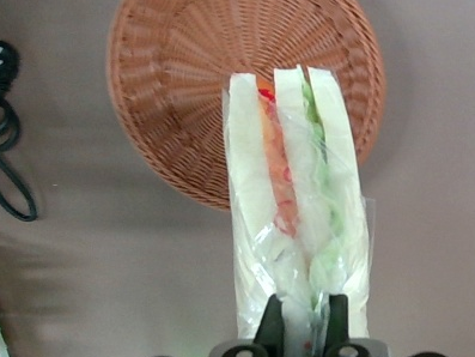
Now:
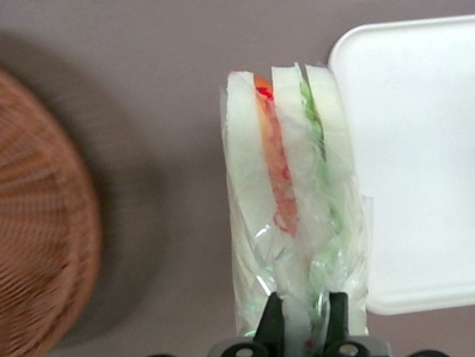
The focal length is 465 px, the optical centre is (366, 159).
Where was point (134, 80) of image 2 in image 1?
[414, 5]
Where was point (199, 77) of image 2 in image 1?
[463, 9]
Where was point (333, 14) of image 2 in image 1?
out of view
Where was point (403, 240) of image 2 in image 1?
out of view
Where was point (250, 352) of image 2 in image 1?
on the gripper
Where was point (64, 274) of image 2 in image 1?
hidden
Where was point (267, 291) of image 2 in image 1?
moved
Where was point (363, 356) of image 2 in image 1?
on the gripper
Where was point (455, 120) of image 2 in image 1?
out of view
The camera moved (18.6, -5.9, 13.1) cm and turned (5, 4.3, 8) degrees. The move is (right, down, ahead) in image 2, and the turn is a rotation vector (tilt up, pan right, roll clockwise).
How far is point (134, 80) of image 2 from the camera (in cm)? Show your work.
Match in image 1: (414, 5)
Lens distortion: small
Corrected for the turn = (414, 5) rotated by (-5, -4.3, -8) degrees = (360, 47)
Shift in x = 360 - 134 = 226 px
Pixels from centre = 360 - 366 = -6 px
Depth = (focal length * move right - pixels from centre * move ahead) / shift = (465 * 18.6 - (-6) * 13.1) / 226 = (8649 - (-78.6)) / 226 = 8727.6 / 226 = 38.6 cm
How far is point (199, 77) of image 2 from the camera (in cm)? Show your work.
Match in image 1: (463, 9)
Lens distortion: small
Corrected for the turn = (463, 9) rotated by (-5, -4.3, -8) degrees = (407, 45)
Shift in x = 407 - 199 = 208 px
Pixels from centre = 407 - 366 = 41 px
Depth = (focal length * move right - pixels from centre * move ahead) / shift = (465 * 18.6 - 41 * 13.1) / 208 = (8649 - 537.1) / 208 = 8111.9 / 208 = 39.0 cm
